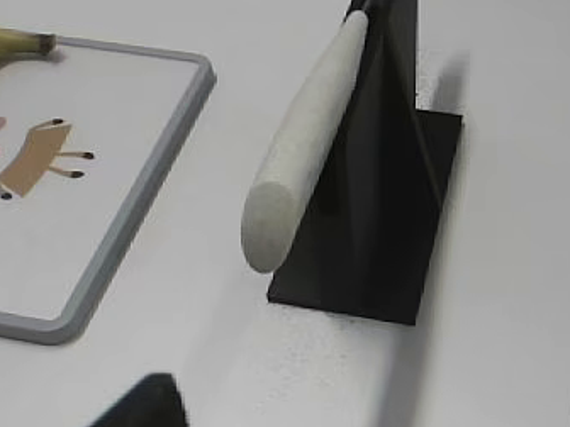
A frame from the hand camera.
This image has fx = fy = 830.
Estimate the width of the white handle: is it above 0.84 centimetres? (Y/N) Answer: Y
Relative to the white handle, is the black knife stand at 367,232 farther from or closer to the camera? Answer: farther
